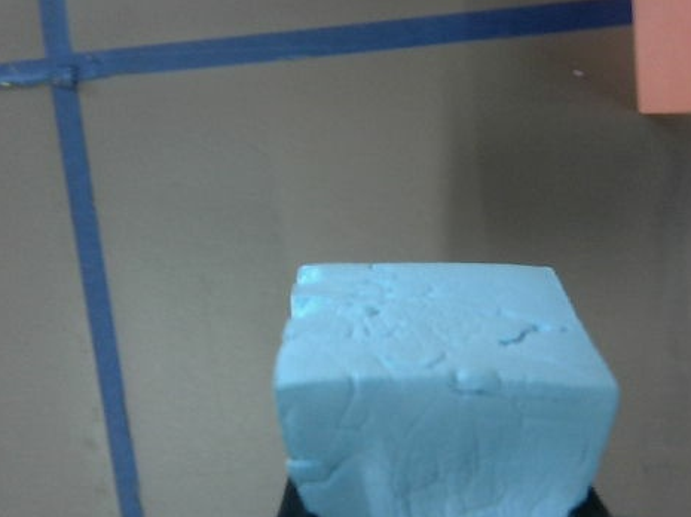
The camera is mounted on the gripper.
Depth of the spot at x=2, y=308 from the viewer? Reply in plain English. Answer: In this image, the depth of the spot at x=2, y=308 is roughly 279 mm.
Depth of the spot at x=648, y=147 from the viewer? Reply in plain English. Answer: In this image, the depth of the spot at x=648, y=147 is roughly 237 mm.
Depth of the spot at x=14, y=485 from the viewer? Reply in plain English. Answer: In this image, the depth of the spot at x=14, y=485 is roughly 294 mm.
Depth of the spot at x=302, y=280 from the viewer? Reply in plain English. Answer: In this image, the depth of the spot at x=302, y=280 is roughly 153 mm.
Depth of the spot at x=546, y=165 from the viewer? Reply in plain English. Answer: In this image, the depth of the spot at x=546, y=165 is roughly 242 mm.
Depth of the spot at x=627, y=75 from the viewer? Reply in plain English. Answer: In this image, the depth of the spot at x=627, y=75 is roughly 233 mm.
